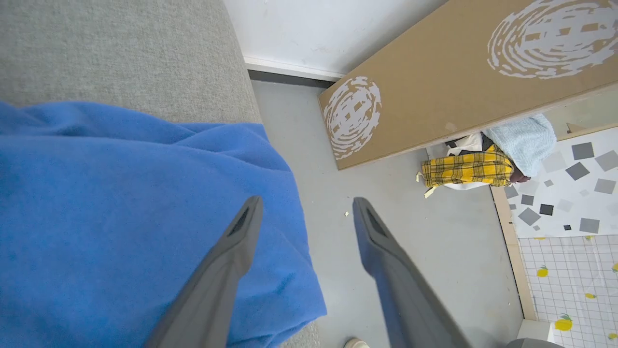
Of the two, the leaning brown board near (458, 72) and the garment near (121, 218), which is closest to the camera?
It's the garment.
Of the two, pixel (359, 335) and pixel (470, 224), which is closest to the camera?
It's pixel (359, 335).
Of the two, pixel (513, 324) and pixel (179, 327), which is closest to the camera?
It's pixel (179, 327).
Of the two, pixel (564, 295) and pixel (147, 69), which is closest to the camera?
It's pixel (147, 69).
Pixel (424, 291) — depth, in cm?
That's 6.2 cm.
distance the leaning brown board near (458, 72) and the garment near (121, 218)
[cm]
It comes to 55.1 cm.
